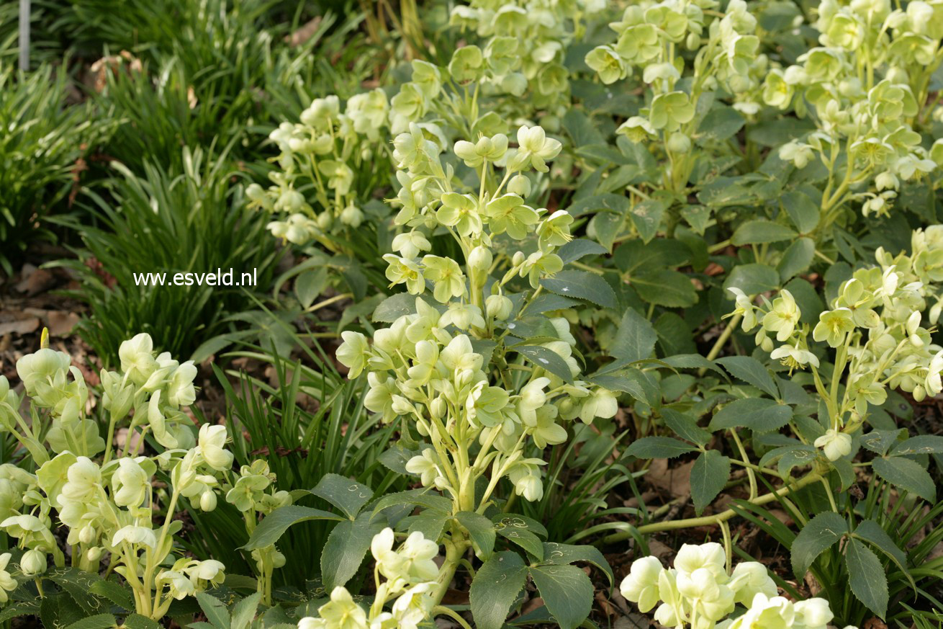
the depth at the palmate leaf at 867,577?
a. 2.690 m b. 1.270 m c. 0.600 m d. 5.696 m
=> b
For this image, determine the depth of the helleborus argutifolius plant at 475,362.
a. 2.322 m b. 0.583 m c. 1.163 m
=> c
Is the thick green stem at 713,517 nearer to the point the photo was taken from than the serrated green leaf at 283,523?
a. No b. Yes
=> a
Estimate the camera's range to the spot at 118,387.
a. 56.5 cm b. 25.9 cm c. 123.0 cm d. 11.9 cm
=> c
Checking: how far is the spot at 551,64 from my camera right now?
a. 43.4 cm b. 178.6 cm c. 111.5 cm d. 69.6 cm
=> b
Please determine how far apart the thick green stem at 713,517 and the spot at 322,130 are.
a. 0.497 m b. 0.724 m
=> b
